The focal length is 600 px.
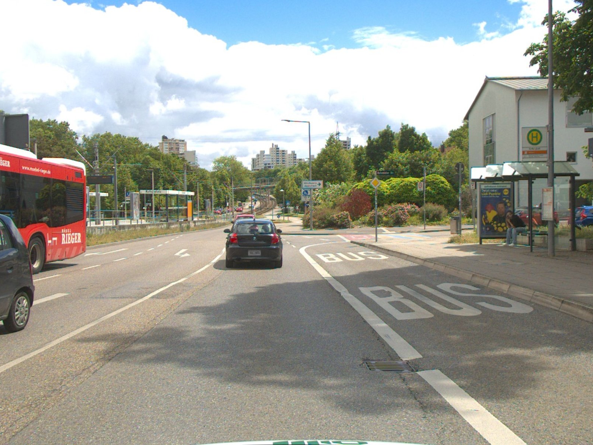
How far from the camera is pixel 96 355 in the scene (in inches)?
259

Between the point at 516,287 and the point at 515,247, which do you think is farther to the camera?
the point at 515,247

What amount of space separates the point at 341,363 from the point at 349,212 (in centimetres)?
3978

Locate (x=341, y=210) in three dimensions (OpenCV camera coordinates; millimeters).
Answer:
(3489, -865, 45946)

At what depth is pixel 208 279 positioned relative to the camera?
14.6 metres

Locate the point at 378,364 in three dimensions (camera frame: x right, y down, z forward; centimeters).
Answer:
(88, 145, 645)

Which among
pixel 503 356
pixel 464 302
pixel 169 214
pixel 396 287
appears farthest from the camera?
pixel 169 214

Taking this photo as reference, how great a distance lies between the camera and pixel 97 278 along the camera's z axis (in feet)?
47.6

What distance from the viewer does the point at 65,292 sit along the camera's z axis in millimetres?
11912

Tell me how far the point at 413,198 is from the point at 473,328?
161ft

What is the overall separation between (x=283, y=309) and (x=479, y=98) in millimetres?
59020

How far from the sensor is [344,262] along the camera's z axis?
19063 mm

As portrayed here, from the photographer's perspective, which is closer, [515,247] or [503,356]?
[503,356]

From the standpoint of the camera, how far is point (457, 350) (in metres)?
6.90

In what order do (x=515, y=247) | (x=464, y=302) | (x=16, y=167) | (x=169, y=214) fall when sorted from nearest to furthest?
(x=464, y=302), (x=16, y=167), (x=515, y=247), (x=169, y=214)

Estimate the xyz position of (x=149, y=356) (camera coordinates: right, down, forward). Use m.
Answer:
(-1.61, 1.41, 6.57)

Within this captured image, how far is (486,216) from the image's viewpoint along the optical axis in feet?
76.2

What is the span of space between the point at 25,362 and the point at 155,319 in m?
2.71

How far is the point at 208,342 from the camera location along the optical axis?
7367 mm

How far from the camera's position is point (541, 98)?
52.4 metres

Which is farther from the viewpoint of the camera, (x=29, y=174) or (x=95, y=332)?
(x=29, y=174)

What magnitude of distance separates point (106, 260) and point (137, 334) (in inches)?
490

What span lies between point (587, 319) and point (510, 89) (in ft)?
162
